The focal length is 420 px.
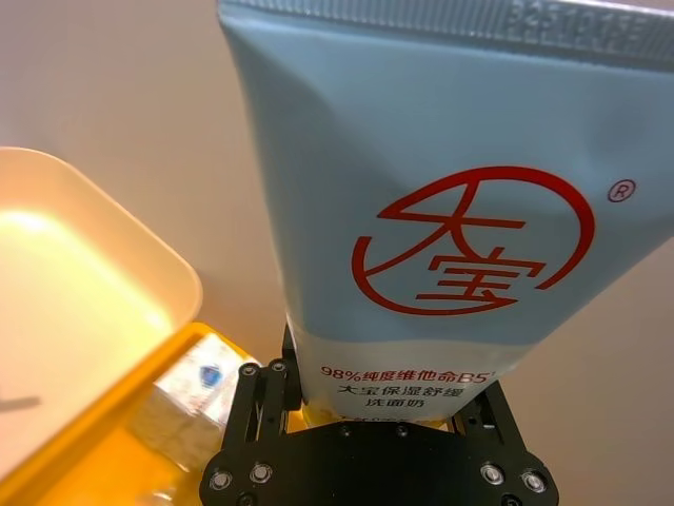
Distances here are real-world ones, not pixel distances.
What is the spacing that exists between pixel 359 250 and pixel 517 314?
0.036 m

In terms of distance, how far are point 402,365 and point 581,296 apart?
39 millimetres

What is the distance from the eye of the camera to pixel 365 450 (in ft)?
0.373

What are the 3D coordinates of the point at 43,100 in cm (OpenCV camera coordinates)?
(-27.7, -14.3, 38.4)

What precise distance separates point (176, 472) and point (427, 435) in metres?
0.307

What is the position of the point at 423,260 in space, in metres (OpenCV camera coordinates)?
(0.014, 0.001, 0.067)

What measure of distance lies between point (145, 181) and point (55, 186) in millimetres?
117

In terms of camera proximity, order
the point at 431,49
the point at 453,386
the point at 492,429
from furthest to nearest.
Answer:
the point at 492,429 → the point at 453,386 → the point at 431,49

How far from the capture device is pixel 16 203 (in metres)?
0.417

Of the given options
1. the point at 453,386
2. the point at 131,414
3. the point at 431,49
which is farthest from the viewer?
the point at 131,414

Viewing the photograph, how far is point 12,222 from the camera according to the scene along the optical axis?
41.6 centimetres

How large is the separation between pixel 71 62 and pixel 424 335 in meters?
0.402

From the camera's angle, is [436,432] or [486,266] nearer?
[486,266]

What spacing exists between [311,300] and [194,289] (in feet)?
1.097

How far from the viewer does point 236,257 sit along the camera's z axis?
366mm

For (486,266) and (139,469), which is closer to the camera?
(486,266)

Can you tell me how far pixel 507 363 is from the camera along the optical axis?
96mm

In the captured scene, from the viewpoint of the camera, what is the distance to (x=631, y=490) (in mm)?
296

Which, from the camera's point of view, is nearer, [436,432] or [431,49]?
[431,49]

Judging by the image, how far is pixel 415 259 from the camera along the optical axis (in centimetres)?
6.7

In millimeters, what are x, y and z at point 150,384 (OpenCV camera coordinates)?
(-151, 105, 329)

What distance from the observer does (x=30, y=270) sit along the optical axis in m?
0.397

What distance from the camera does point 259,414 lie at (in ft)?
0.451
